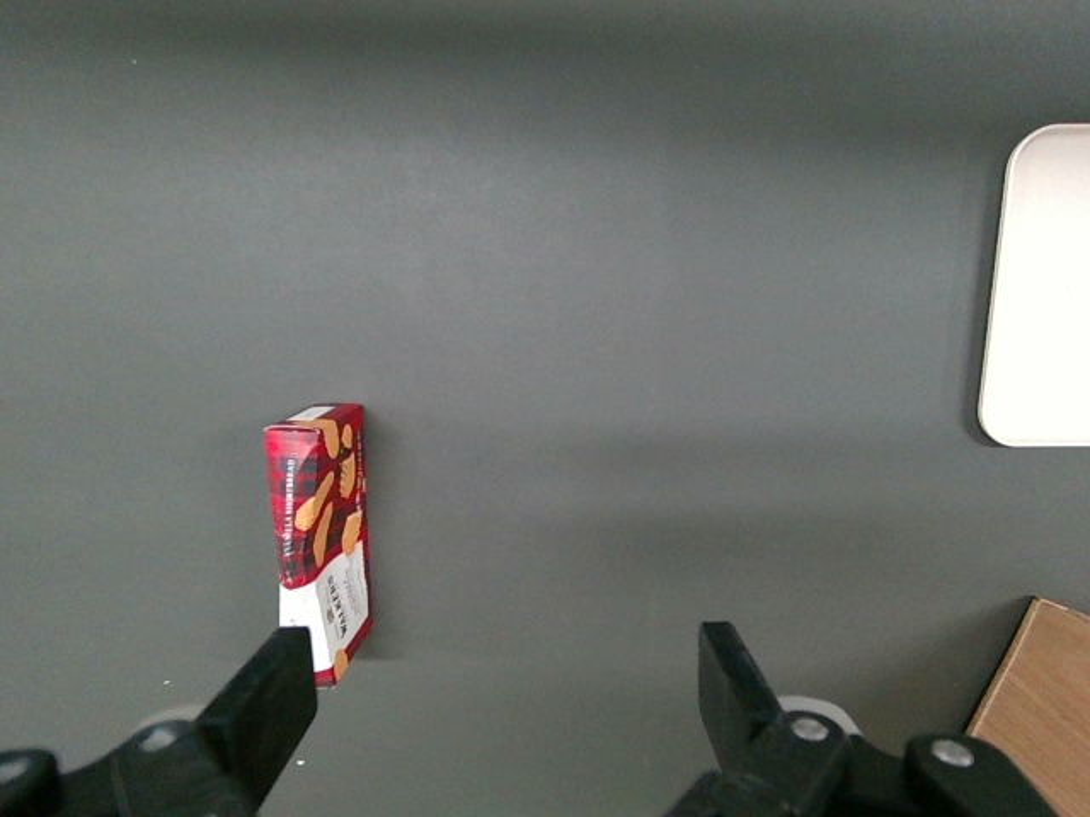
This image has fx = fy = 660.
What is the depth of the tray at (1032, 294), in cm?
52.9
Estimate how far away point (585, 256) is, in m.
0.524
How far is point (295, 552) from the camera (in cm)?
45.1
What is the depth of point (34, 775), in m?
0.090
